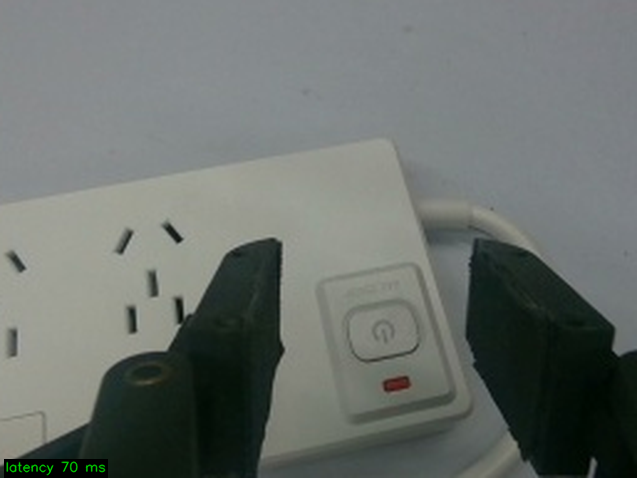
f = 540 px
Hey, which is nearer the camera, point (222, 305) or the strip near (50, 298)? It's point (222, 305).
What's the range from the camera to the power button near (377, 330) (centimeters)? Close to 14.0 cm.
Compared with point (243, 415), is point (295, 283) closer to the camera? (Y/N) N
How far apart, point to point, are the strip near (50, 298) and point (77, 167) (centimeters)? They're about 6.4 cm apart.
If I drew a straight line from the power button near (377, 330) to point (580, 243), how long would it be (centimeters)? Looks like 8.6 cm.
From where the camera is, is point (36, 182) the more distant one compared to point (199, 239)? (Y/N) Y
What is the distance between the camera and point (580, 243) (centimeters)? That's 18.0 cm.
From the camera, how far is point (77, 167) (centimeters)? It's roughly 19.4 cm from the lens.
